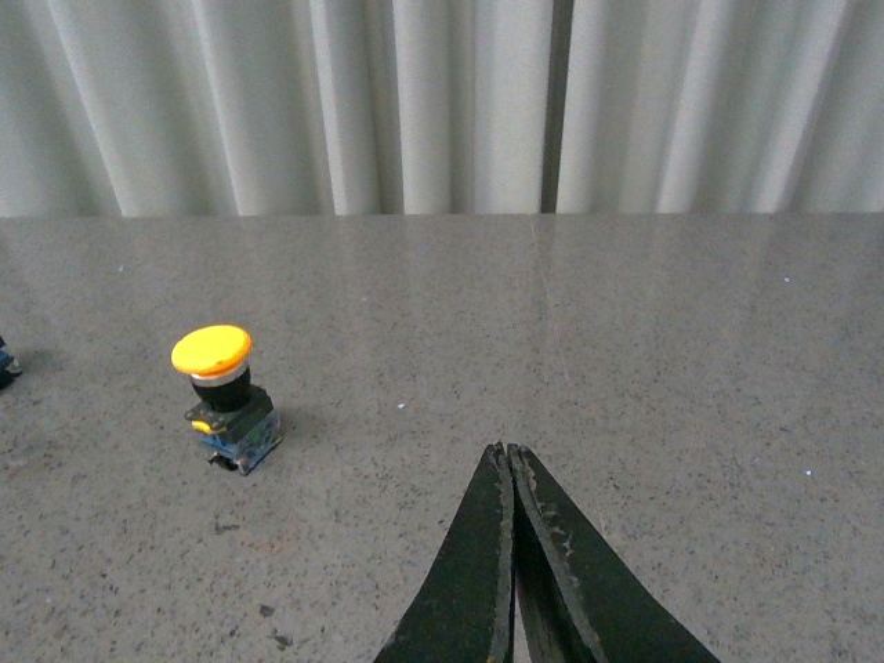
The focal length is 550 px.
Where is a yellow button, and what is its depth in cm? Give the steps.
Location: (210, 351)
Opposite edges: (173, 350), (249, 350)
Span in pixels = 249 - 173 = 76 px
Physical span ~ 3.8 cm
Distance from the camera = focal length * physical span / span in pixels = 550 * 3.8 / 76 = 27.5 cm
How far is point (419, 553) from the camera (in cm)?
26.5
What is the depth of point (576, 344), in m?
0.415
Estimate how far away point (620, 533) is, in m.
0.274
